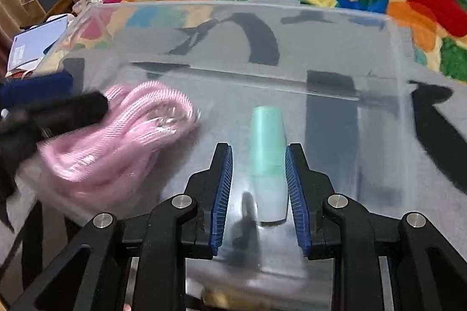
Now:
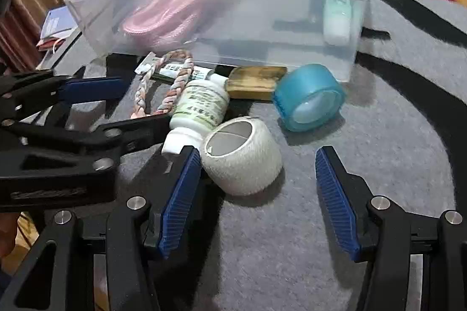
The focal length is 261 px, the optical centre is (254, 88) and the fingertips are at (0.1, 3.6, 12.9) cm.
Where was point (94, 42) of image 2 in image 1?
[31, 182]
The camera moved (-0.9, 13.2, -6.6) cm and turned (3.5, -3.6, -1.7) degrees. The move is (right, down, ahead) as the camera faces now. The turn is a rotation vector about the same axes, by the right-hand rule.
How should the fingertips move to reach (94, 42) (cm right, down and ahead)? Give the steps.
Same point in image 1: (31, 182)
Lens distortion: too large to triangulate
Depth ≈ 23.1 cm
Right of the camera ≈ -16.7 cm
Down from the camera ≈ -4.8 cm
From the fingertips = (right, down, depth) - fingertips = (-16.7, -4.8, 23.1) - (0.1, 3.6, 12.9) = (-16.8, -8.4, 10.2) cm
Between the fingers? no
